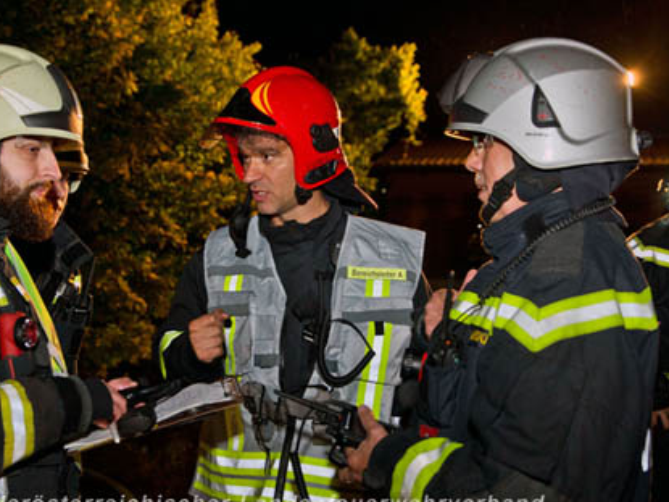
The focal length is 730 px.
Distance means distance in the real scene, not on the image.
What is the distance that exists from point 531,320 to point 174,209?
467 inches

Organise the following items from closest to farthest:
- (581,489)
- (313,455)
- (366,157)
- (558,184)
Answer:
(581,489)
(558,184)
(313,455)
(366,157)

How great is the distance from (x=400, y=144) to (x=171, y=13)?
2182cm

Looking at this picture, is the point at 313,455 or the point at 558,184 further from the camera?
the point at 313,455

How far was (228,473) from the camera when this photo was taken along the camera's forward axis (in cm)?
343

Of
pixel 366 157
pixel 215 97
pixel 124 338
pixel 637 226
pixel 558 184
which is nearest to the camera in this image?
pixel 558 184

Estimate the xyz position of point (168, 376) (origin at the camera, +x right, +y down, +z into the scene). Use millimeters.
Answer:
(-813, 615, 3535)

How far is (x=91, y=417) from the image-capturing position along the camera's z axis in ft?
8.31

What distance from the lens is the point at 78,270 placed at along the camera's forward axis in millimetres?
3603

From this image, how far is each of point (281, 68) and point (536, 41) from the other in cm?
169

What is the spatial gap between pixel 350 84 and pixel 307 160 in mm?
22601

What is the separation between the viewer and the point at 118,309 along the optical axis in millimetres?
11673

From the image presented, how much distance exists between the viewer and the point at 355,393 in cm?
344

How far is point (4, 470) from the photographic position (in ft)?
7.72

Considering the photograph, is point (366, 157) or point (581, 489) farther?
point (366, 157)

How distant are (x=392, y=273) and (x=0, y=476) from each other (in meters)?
1.93

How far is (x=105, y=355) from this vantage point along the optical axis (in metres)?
11.4

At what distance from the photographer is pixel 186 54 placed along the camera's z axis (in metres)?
14.4

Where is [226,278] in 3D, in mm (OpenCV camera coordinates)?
(-545, 138, 3654)

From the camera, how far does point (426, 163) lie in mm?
32674

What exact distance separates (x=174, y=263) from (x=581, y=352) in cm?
1176

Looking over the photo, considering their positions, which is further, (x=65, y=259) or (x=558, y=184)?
(x=65, y=259)

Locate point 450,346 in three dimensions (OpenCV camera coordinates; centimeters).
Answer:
(38, 31, 243)
